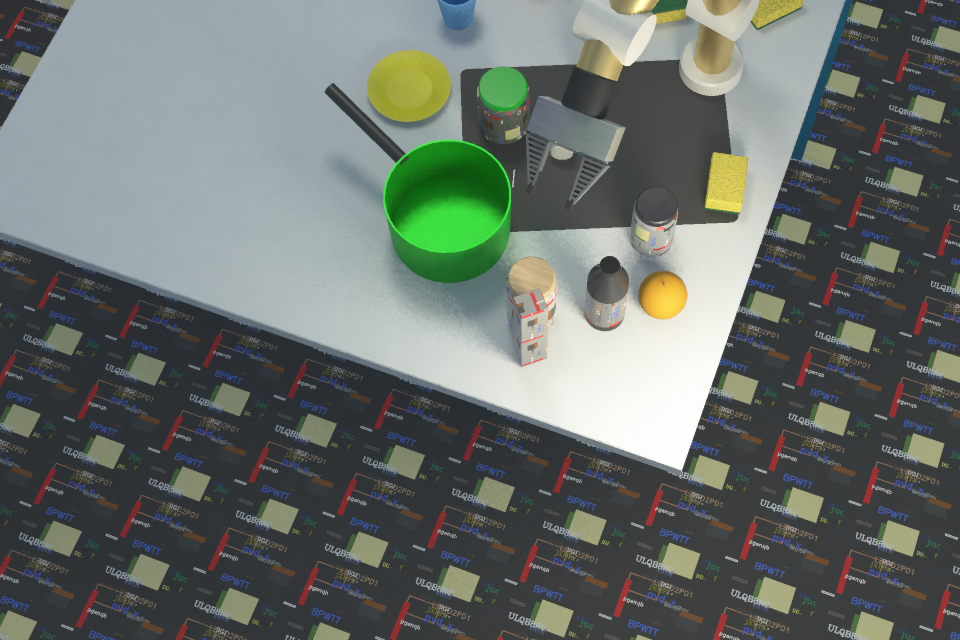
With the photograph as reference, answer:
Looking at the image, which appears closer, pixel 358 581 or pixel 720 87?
pixel 720 87

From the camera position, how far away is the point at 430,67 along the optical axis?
2.675m

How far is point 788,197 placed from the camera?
3.362 meters

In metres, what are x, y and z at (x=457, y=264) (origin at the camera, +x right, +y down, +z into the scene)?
(-0.035, -0.087, 2.458)

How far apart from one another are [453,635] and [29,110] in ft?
4.060

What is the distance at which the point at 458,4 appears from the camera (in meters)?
2.729

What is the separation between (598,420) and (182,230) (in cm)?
74.8

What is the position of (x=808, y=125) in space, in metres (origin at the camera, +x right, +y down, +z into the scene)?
(0.681, -0.403, 3.267)

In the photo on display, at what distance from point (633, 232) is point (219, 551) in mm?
1124

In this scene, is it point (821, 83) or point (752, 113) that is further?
point (821, 83)

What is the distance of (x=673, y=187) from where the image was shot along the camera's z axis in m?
2.580

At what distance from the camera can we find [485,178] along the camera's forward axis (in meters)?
2.560

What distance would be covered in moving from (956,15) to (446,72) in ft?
4.747

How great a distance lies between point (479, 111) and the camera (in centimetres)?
256.9

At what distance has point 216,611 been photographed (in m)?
3.034

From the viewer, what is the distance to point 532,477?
10.253 ft

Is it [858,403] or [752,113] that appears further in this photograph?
[858,403]
